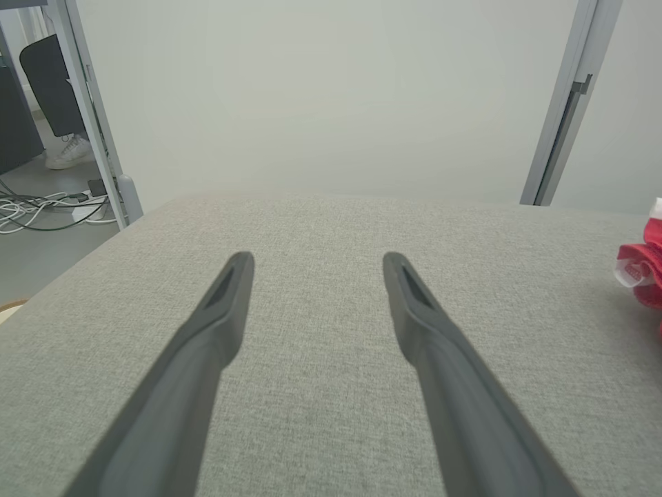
The camera is separated from point (380, 347) by 238 mm.
The z-distance from the camera to point (319, 198) is 488 mm.
Of point (124, 437) and point (321, 363), the one farther from the camera is point (321, 363).
Point (570, 293) lies at roughly 281 mm from the camera.
Going straight from point (319, 198) to point (124, 437) covers 446 mm.
Between point (157, 217) and point (9, 386), the more distant from the lens is point (157, 217).
Point (9, 386) and point (380, 347) sit about 258 mm from each other.
The vector from point (157, 217) to point (321, 363) has a length of 333 mm.
